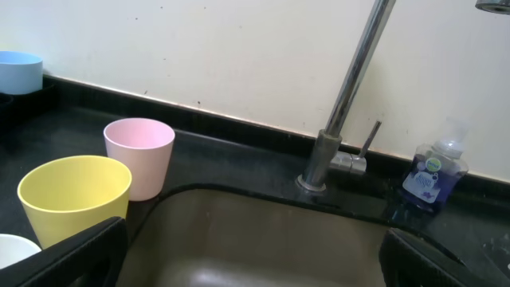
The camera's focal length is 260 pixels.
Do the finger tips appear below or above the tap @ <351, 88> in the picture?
Below

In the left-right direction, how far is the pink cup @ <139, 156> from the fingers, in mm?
134 left

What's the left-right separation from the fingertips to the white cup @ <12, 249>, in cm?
21.6 left

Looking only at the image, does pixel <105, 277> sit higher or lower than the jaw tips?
Lower

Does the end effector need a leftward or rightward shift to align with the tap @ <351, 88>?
right

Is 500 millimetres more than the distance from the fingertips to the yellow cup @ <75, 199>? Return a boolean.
True

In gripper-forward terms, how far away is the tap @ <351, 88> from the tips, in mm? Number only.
304

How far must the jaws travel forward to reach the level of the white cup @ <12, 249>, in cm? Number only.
5.7

